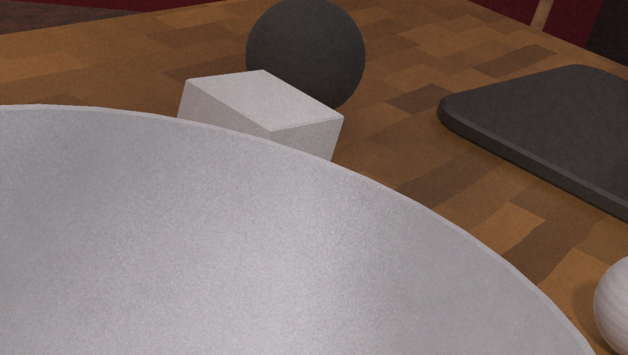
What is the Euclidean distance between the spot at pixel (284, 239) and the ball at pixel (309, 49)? around 0.176 meters
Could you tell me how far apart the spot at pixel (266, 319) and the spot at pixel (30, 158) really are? around 0.079 meters
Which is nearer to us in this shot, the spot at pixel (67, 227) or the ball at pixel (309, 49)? the spot at pixel (67, 227)
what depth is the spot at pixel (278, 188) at around 0.301 meters
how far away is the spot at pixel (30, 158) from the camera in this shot around 0.279 meters
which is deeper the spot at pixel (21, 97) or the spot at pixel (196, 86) the spot at pixel (21, 97)
